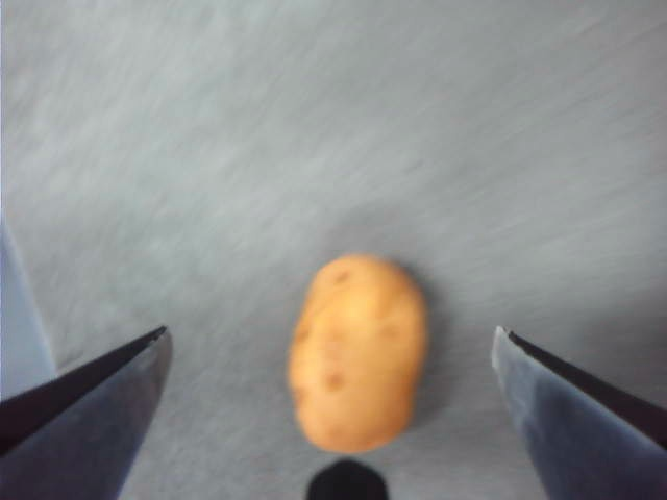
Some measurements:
Q: Under 0.1 m from the camera, point [369, 277]?
A: no
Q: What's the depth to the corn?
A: corn not found
